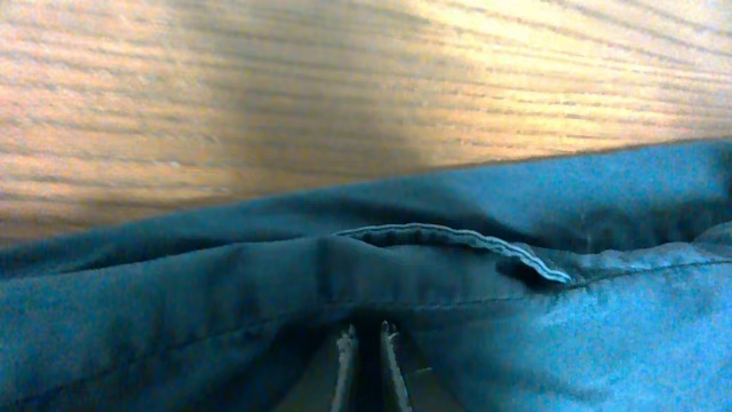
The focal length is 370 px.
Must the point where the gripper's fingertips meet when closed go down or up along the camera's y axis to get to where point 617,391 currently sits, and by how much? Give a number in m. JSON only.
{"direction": "down", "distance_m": 0.030}

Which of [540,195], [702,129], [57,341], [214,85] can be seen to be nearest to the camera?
[57,341]

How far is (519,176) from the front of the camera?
0.129 m

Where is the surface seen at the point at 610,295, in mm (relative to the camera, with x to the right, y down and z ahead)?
(82, 30, 125)

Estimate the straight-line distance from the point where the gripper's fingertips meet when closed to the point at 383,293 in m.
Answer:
0.014

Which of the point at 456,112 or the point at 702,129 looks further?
the point at 702,129

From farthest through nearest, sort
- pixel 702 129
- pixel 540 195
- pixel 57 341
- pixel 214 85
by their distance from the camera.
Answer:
pixel 702 129
pixel 540 195
pixel 214 85
pixel 57 341

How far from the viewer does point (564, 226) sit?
130 millimetres

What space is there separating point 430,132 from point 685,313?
0.378 feet

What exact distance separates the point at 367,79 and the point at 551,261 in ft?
0.283

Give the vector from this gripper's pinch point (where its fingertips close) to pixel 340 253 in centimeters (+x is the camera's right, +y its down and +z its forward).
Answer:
(-0.7, -2.1, 0.7)

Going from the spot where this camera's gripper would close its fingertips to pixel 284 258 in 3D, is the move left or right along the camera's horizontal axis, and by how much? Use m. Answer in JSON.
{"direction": "left", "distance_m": 0.022}

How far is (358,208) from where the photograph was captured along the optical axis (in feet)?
0.360

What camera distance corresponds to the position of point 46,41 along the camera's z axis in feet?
0.327

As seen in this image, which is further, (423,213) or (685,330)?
(685,330)

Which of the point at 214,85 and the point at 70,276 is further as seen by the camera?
the point at 214,85

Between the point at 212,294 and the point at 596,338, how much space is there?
121 millimetres

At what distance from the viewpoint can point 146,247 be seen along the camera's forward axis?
93 mm

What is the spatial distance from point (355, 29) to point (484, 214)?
76 millimetres

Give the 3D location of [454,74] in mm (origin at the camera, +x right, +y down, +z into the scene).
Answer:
(31, -47, 133)

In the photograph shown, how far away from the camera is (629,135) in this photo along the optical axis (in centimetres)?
14.9

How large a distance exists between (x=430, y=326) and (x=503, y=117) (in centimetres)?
7.9

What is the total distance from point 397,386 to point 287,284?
1.69 inches

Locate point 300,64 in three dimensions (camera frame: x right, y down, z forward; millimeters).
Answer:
(-22, -45, 118)

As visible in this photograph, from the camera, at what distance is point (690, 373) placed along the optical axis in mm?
136

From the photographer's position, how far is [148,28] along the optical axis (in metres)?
0.108

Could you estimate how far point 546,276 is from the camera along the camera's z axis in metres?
0.120
